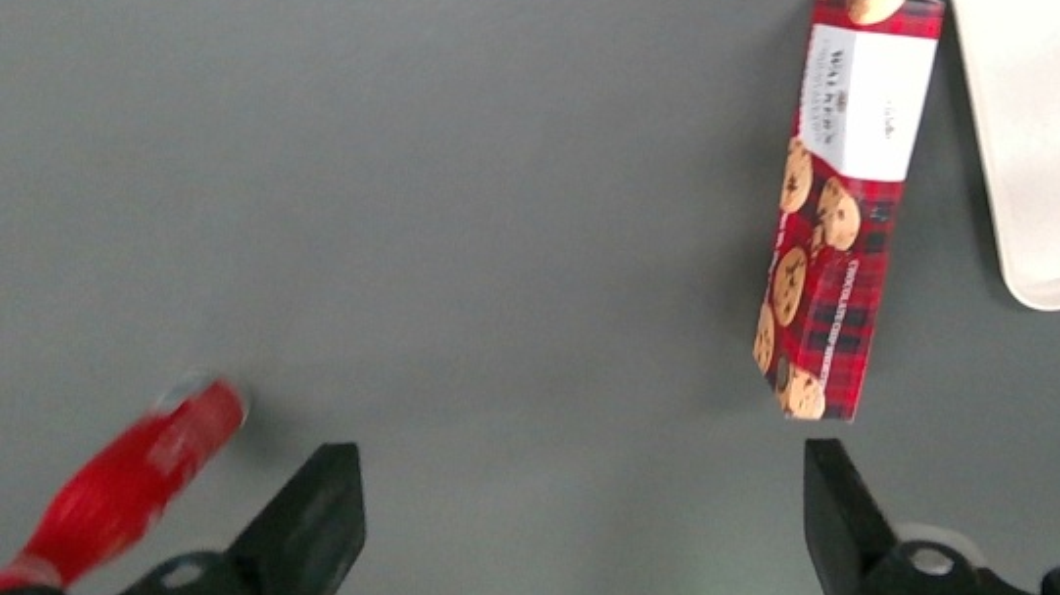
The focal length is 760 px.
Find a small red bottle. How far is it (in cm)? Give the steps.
Location: (118, 494)
Endpoints: (90, 459), (151, 525)
Span in pixels = √((151 − 90)² + (525 − 459)²) = 90 px
Physical span ≈ 4.9 cm
Distance = focal length × physical span ÷ span in pixels = 760 × 4.9 ÷ 90 = 41.4 cm
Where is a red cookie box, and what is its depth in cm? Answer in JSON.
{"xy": [843, 200], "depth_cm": 39.7}
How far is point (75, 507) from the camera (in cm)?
37.3
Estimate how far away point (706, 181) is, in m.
0.482
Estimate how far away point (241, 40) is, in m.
0.453
